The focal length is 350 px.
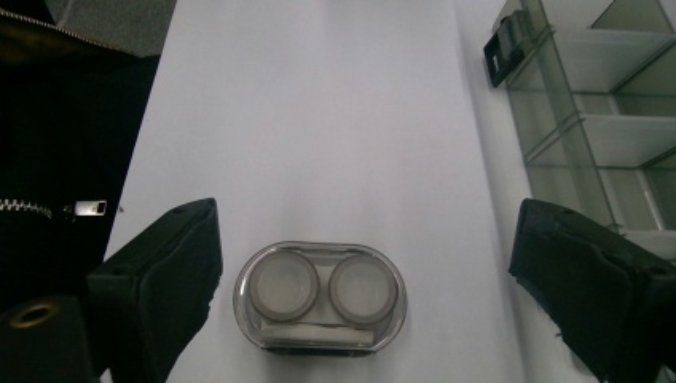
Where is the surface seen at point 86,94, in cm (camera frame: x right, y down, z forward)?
(-19.1, -7.4, 26.3)

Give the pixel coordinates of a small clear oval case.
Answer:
(319, 297)

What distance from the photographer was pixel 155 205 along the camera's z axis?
157 mm

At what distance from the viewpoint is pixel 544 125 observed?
160 mm

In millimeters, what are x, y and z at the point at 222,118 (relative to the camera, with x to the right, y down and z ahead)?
(-59, -37, 177)

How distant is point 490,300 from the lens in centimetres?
15.1

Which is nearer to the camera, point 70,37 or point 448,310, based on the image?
point 448,310

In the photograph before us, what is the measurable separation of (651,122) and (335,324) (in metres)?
0.152

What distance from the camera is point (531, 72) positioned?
168 mm

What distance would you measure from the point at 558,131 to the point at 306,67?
0.423 ft

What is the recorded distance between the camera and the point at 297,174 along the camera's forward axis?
0.168 meters

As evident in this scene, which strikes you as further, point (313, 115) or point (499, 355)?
point (313, 115)

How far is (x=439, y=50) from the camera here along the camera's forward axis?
0.677ft

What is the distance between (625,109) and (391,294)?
17.3 cm

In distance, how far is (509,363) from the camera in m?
0.141

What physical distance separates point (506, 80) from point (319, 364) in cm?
17.6

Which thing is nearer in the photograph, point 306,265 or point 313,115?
point 306,265

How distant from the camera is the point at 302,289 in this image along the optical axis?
13.0 centimetres
